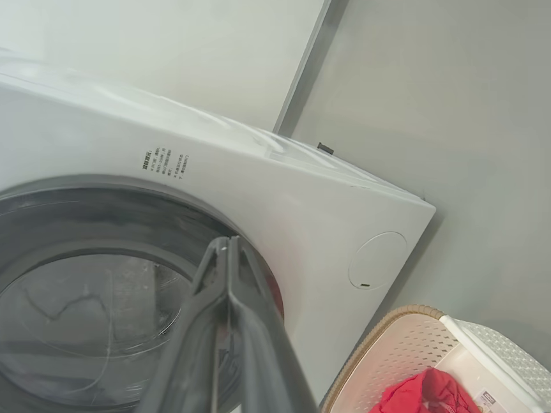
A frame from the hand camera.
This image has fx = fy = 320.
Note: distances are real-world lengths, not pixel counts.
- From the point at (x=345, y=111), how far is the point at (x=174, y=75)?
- I get 470mm.
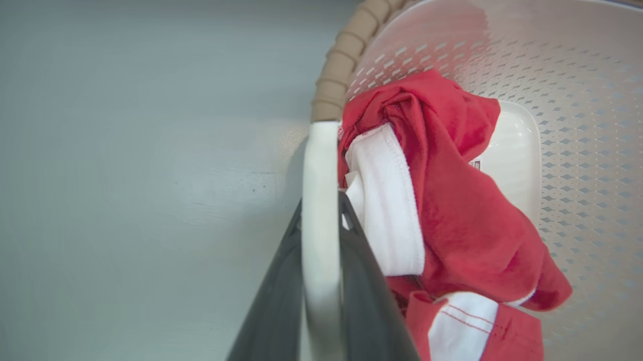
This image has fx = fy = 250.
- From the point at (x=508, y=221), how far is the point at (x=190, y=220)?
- I get 214mm.
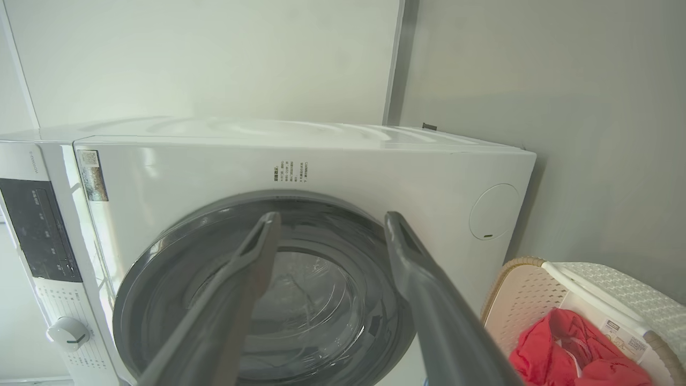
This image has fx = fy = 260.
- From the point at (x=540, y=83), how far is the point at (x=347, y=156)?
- I get 395mm.
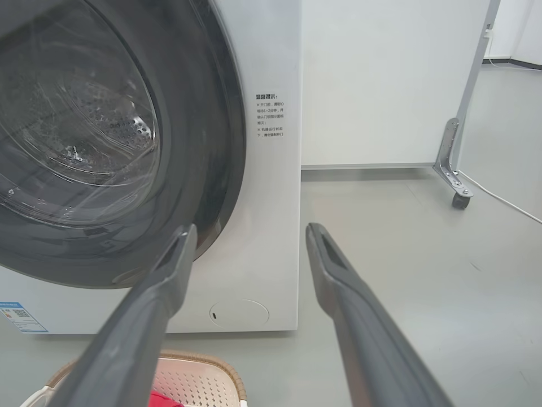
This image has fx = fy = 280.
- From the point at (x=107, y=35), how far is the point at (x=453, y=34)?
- I get 879mm.
